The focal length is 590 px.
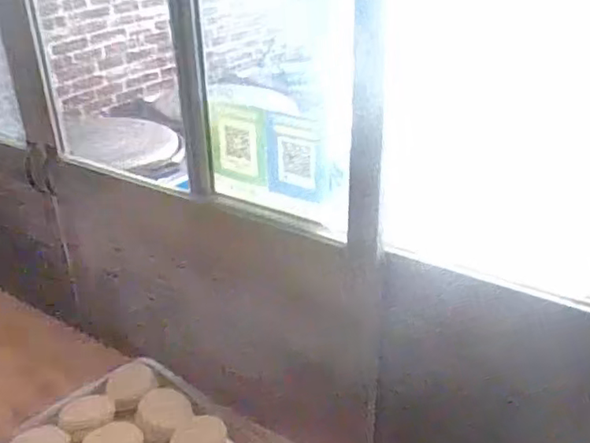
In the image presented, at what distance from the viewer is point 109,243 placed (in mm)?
1066

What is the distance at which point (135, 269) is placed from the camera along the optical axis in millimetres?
1048

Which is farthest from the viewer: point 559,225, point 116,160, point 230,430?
point 116,160

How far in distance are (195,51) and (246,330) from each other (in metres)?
0.460

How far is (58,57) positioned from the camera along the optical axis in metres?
2.235

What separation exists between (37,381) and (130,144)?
4.609 ft

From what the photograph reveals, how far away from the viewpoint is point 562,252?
0.675m

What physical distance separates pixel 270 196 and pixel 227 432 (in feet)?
1.047

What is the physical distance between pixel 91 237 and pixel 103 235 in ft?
0.077

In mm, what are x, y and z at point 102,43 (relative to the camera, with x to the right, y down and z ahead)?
(-773, -711, 2346)

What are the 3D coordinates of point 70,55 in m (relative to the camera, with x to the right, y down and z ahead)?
(-0.874, -0.645, 2.278)

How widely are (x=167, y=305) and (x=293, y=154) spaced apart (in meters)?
0.400

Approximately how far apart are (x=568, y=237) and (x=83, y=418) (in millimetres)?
631

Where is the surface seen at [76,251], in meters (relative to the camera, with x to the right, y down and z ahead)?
(-0.403, 0.054, 1.081)

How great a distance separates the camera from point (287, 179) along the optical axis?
80.9 centimetres

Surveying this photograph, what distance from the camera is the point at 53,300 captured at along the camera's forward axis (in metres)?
1.041

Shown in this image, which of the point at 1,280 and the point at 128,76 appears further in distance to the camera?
the point at 128,76

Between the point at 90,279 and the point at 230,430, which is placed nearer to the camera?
the point at 230,430

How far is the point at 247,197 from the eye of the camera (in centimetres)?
85.1

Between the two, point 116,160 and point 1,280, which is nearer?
point 1,280

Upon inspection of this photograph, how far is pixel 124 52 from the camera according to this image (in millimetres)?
2425

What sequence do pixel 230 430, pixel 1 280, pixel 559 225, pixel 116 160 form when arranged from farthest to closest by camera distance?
pixel 116 160, pixel 1 280, pixel 230 430, pixel 559 225

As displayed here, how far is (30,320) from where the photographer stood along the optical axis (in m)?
0.960
